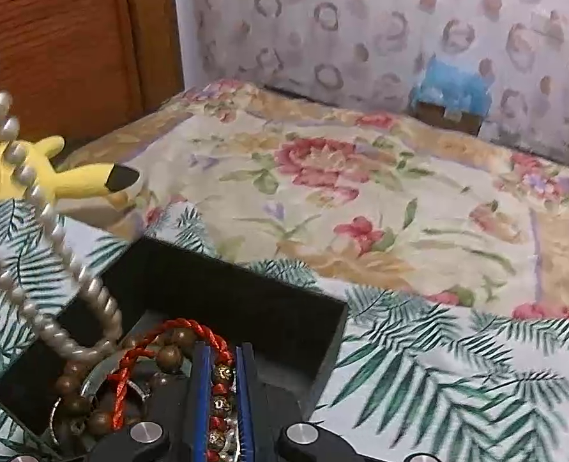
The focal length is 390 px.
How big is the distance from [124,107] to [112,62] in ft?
0.554

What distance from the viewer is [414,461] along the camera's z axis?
0.069 metres

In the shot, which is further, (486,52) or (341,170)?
(486,52)

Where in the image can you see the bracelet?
[221, 407]

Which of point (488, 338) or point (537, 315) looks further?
point (537, 315)

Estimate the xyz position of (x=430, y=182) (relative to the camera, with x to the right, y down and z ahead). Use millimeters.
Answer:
(376, -127, 955)

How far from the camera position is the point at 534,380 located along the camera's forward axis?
35.9 cm

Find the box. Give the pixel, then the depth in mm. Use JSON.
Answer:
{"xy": [257, 302], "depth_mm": 203}

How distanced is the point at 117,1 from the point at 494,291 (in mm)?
1289

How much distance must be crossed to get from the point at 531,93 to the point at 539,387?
65.67 inches

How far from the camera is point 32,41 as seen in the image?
804 millimetres

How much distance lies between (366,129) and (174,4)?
61.15 inches

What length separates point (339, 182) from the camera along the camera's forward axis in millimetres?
941

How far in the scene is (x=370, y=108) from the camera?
1.924 meters

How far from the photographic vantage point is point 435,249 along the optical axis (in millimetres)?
749

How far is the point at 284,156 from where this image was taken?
1.039 m

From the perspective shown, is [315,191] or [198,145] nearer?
[315,191]

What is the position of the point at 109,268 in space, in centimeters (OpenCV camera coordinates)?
(-9.5, 2.0, 20.0)

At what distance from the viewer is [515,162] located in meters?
1.065
